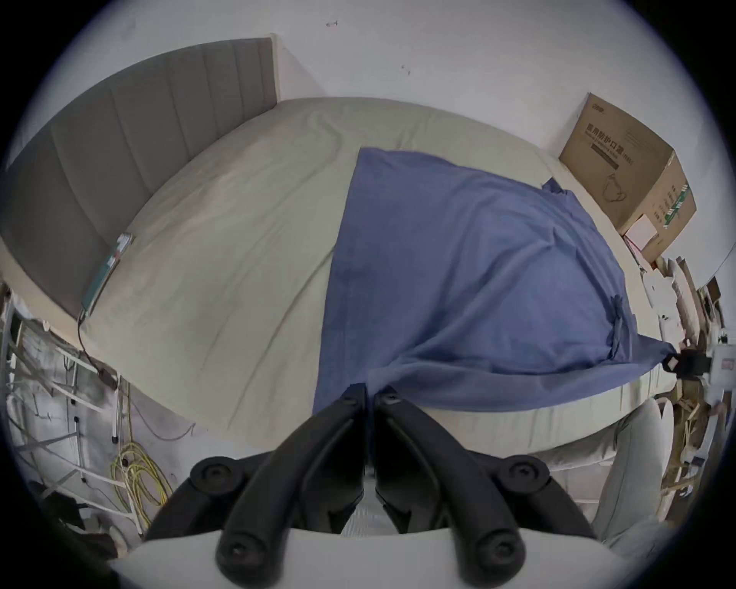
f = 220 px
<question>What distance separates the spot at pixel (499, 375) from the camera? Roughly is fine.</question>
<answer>16 cm.</answer>
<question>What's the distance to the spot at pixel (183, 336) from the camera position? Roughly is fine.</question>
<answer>17 cm.</answer>
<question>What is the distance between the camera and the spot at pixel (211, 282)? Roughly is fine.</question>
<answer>20 cm.</answer>
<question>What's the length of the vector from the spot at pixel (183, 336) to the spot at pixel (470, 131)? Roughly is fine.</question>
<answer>91 cm.</answer>
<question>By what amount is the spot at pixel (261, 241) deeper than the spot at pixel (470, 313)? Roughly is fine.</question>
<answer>4 cm.</answer>
